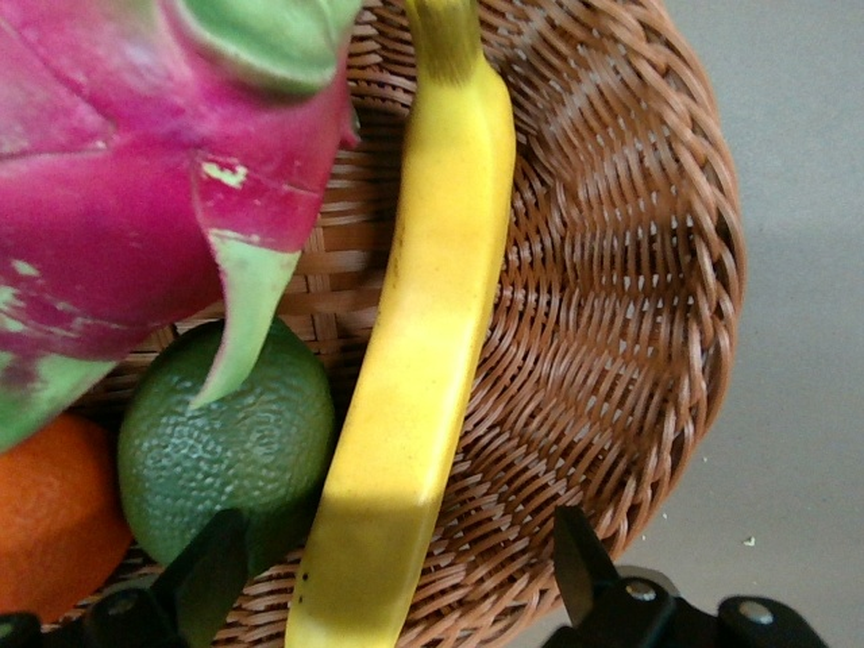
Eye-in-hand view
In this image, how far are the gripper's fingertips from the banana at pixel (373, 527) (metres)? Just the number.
0.018
